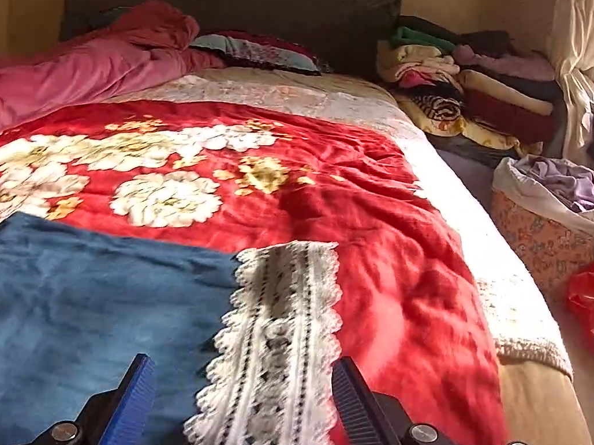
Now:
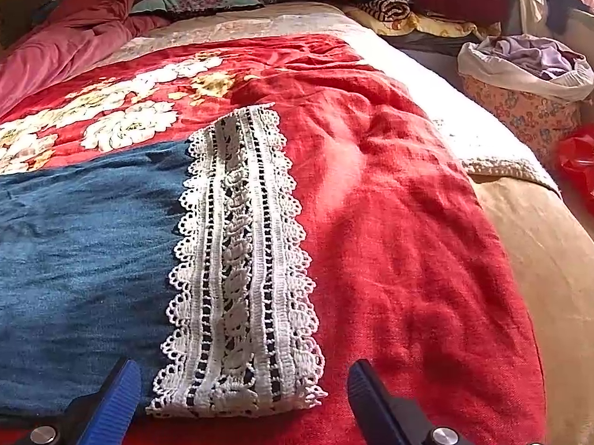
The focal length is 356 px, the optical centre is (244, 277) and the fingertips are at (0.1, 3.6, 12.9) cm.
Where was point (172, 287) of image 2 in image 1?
[184, 438]
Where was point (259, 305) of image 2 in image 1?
out of view
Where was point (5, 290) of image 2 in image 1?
[4, 377]
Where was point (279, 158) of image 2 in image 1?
[327, 316]
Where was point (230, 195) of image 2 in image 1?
[269, 350]
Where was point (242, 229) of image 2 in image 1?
[275, 401]
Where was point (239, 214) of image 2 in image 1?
[275, 379]
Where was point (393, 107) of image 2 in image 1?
[444, 265]
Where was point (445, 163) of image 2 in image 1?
[482, 351]
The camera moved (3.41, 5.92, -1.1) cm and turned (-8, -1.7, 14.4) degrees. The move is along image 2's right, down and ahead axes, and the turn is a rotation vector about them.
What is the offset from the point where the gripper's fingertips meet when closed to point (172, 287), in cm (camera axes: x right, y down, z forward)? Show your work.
In image 1: (184, 438)
Lens distortion: too large to triangulate
Depth ≈ 17.1 cm
Right of the camera = (x - centre x) · depth / focal length = (172 - 244) · 17.1 / 356 = -3.5 cm
Down from the camera = (y - centre y) · depth / focal length = (287 - 277) · 17.1 / 356 = 0.5 cm
Offset = (right, down, depth) - fingertips = (-3.5, 0.5, 17.1) - (0.1, 3.6, 12.9) = (-3.6, -3.1, 4.2) cm
Between the fingers? no
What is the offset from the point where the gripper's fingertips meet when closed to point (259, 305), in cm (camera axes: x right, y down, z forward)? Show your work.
In image 1: out of view, so can't triangulate
Depth ≈ 15.1 cm
Right of the camera = (x - centre x) · depth / focal length = (259 - 244) · 15.1 / 356 = 0.6 cm
Down from the camera = (y - centre y) · depth / focal length = (305 - 277) · 15.1 / 356 = 1.2 cm
Offset = (right, down, depth) - fingertips = (0.6, 1.2, 15.1) - (0.1, 3.6, 12.9) = (0.5, -2.4, 2.2) cm
Between the fingers? no
